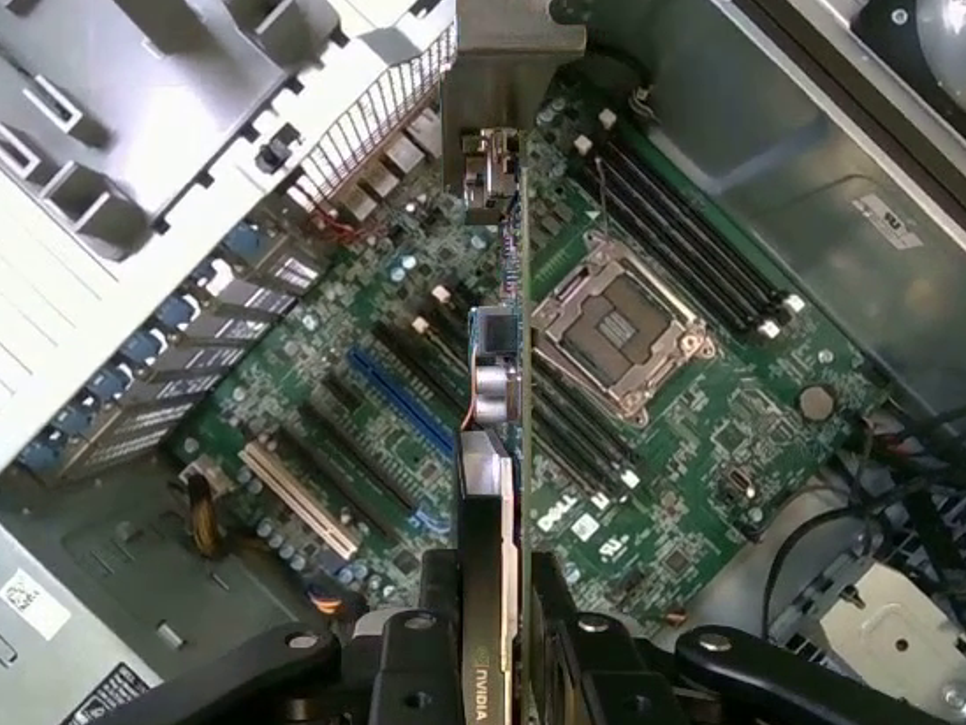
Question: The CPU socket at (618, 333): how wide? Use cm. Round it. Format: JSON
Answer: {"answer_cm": 8}

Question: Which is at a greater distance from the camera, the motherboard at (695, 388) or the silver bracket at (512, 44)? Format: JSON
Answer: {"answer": "motherboard"}

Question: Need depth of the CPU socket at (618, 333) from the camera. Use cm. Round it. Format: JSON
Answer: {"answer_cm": 40}

